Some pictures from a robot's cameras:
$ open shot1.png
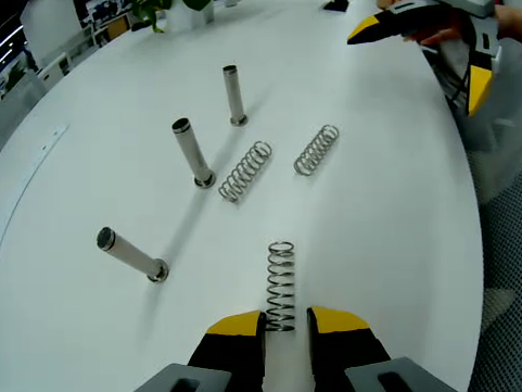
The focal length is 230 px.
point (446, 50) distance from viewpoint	46.9 cm.
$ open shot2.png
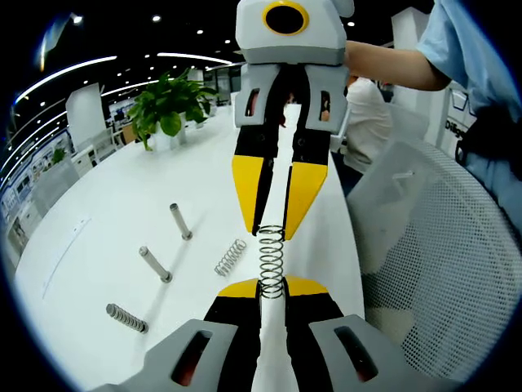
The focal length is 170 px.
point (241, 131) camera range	11.1 cm.
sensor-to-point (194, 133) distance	74.0 cm.
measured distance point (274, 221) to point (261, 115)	17.9 cm.
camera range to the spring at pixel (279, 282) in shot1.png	13.4 cm.
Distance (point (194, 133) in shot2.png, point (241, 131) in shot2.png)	76.3 cm.
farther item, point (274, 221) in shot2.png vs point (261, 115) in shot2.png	Point (274, 221) in shot2.png.
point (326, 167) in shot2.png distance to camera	9.5 cm.
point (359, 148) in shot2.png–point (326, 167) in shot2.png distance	80.6 cm.
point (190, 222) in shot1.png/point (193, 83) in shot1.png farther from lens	Point (193, 83) in shot1.png.
